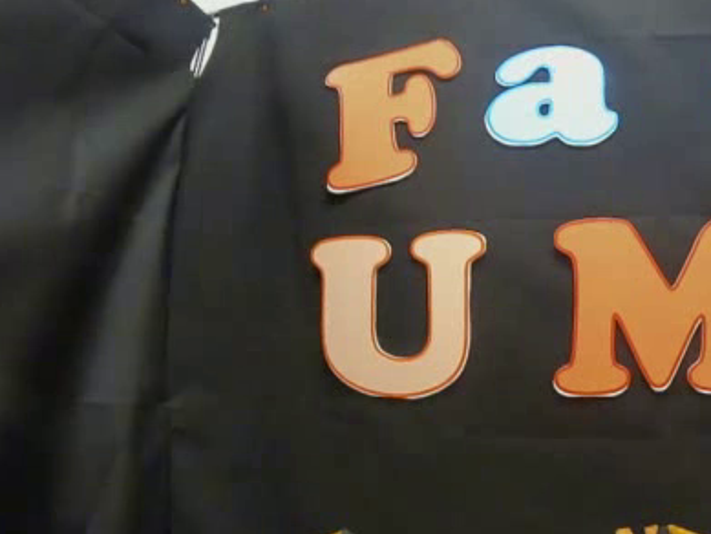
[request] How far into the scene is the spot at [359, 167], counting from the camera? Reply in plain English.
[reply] Maybe 104.0 cm.
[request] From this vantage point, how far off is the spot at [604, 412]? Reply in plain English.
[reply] Close to 76.6 cm.
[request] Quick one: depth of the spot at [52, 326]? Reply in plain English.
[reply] Around 84.1 cm.
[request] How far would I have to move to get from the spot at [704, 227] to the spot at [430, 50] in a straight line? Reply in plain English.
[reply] That's roughly 63.6 cm.
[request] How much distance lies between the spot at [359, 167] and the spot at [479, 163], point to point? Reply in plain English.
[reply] Close to 21.4 cm.
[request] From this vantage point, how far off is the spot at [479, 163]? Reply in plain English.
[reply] The camera is 95.4 cm from the spot at [479, 163].
